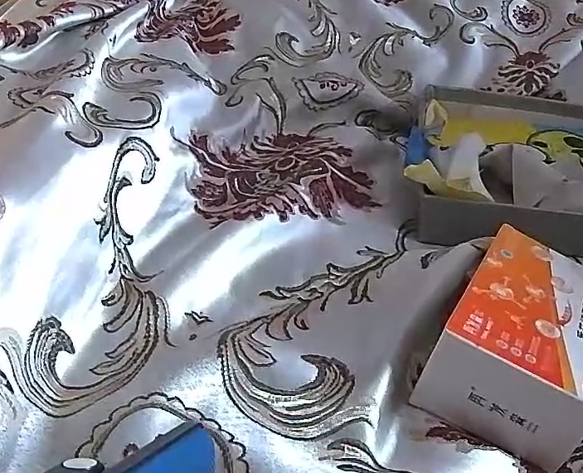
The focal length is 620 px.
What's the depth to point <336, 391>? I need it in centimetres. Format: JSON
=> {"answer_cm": 25.5}
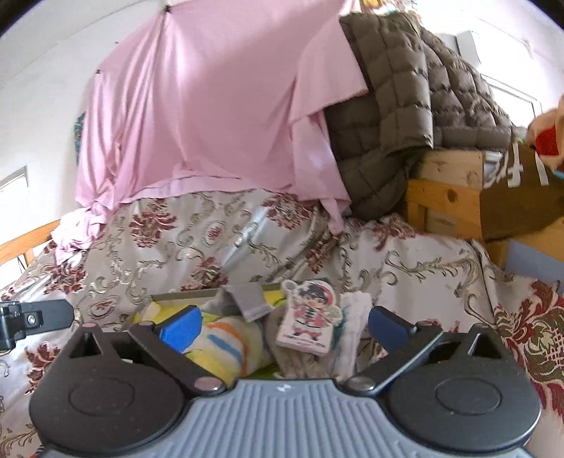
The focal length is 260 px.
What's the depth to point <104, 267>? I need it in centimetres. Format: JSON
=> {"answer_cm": 51.6}
